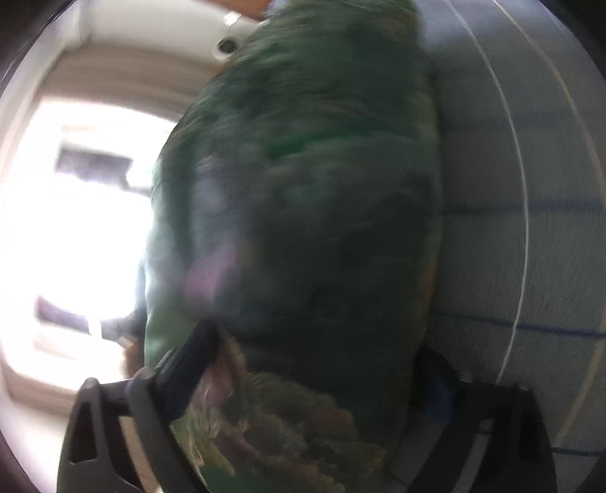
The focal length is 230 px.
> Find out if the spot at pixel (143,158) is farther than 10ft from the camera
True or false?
false
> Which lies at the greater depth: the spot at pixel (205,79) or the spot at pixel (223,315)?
That would be the spot at pixel (205,79).
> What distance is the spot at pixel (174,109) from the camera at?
Close to 4.4ft.
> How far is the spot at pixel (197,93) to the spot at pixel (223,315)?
About 6.9ft apart.
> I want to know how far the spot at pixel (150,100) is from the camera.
I'd say 3.9ft.
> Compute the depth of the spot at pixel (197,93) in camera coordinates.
Depth: 4.6ft.
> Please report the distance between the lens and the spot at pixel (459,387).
Looks like 0.2ft.
